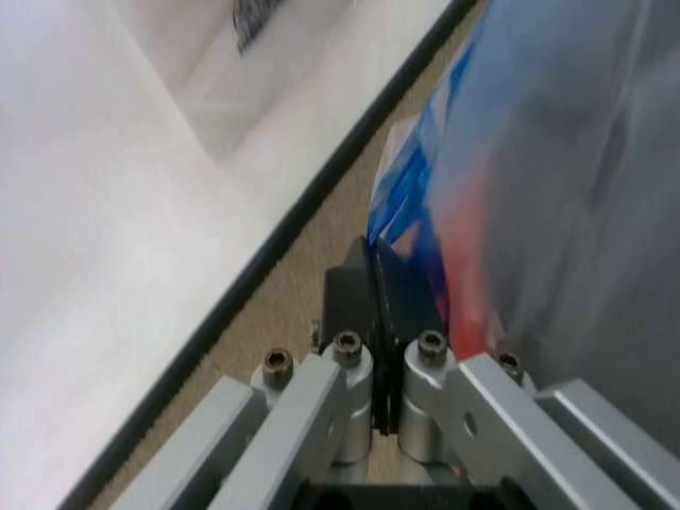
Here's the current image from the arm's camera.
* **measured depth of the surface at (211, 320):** 508mm.
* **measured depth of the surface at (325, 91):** 437mm.
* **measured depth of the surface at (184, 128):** 318mm.
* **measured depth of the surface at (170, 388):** 517mm.
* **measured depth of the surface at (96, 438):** 455mm.
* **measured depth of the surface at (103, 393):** 422mm.
